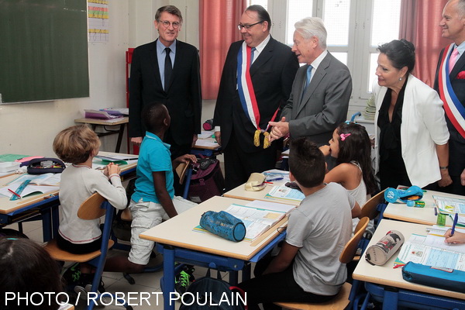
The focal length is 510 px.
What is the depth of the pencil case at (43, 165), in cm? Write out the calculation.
Edge pixels: (26, 167), (65, 164)
True span: about 23.9 cm
Span in pixels = sqrt((65 - 26)^2 + (167 - 164)^2) = 39 px
Depth = focal length * true span / span in pixels = 510 * 23.9 / 39 = 312.5 cm
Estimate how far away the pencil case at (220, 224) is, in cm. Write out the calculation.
Edge pixels: (201, 216), (245, 234)
True span: about 20.1 cm
Span in pixels = sqrt((245 - 201)^2 + (234 - 216)^2) = 48 px
Depth = focal length * true span / span in pixels = 510 * 20.1 / 48 = 213.6 cm
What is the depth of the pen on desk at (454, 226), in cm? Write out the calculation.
Edge pixels: (457, 213), (451, 236)
True span: about 9.8 cm
Span in pixels = sqrt((457 - 451)^2 + (236 - 213)^2) = 24 px
Depth = focal length * true span / span in pixels = 510 * 9.8 / 24 = 208.2 cm
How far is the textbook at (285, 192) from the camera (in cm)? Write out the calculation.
Edge pixels: (267, 193), (305, 196)
True span: about 20.7 cm
Span in pixels = sqrt((305 - 267)^2 + (196 - 193)^2) = 38 px
Depth = focal length * true span / span in pixels = 510 * 20.7 / 38 = 277.8 cm
